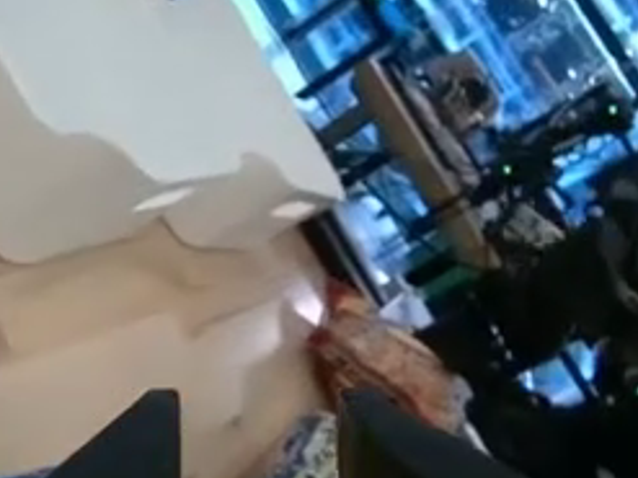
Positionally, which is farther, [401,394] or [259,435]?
[401,394]

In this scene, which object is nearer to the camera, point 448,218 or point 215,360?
point 215,360

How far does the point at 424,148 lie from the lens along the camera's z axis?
2103mm

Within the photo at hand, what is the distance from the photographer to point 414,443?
89mm

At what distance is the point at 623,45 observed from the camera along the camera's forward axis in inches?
164.90

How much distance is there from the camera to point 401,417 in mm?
97

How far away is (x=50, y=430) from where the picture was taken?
31.5cm

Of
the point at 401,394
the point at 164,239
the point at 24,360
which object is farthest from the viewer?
the point at 401,394

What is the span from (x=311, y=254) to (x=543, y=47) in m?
3.71

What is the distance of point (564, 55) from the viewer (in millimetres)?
4216

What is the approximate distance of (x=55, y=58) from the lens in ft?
1.51

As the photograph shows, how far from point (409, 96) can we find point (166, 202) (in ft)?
6.12

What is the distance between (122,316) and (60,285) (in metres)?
0.05

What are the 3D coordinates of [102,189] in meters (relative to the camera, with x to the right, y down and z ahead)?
(-0.088, -0.020, 0.333)

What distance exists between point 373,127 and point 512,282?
1.43 meters

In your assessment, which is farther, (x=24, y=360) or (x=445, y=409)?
(x=445, y=409)

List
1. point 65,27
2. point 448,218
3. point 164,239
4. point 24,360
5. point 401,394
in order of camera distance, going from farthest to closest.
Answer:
1. point 448,218
2. point 401,394
3. point 164,239
4. point 65,27
5. point 24,360

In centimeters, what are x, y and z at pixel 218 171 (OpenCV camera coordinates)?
(-5.2, -3.4, 42.4)

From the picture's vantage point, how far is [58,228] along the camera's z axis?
1.141 feet

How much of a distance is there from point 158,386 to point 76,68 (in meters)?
0.19

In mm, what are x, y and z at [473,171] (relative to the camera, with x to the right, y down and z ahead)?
(383, -168, 2237)

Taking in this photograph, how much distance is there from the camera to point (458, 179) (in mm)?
2133

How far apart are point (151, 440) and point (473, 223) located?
2.00m
